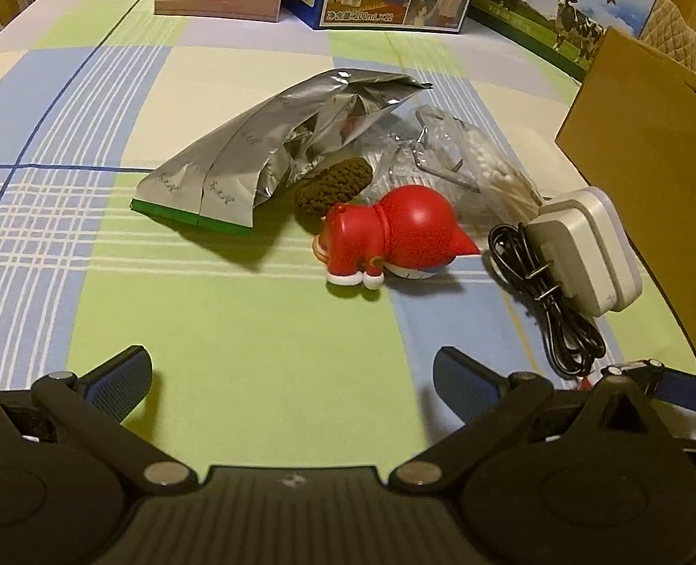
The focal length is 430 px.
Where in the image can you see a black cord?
(542, 307)

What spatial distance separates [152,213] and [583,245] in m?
0.22

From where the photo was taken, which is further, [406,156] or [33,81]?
[33,81]

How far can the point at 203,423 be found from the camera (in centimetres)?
15.4

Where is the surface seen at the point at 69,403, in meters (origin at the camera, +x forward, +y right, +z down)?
(0.075, -0.058, 0.027)

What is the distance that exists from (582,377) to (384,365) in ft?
0.38

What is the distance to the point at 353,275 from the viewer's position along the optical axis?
200 millimetres

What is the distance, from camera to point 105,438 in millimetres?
66

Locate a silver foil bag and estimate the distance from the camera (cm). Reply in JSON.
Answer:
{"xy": [246, 156], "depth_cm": 19.4}

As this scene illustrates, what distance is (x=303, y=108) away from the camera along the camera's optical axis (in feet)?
0.67

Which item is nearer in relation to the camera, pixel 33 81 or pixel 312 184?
pixel 312 184

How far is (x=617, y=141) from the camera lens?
0.965ft

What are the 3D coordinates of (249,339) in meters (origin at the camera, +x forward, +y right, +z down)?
(0.182, -0.042, 0.025)

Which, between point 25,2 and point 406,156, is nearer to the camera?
point 406,156

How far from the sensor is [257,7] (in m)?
0.37

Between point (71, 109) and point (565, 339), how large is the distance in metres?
0.35

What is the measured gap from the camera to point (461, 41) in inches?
18.67

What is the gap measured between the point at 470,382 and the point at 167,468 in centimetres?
8.5

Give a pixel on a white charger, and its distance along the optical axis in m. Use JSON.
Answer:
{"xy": [588, 249], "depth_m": 0.184}

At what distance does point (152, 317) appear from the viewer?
0.17 meters
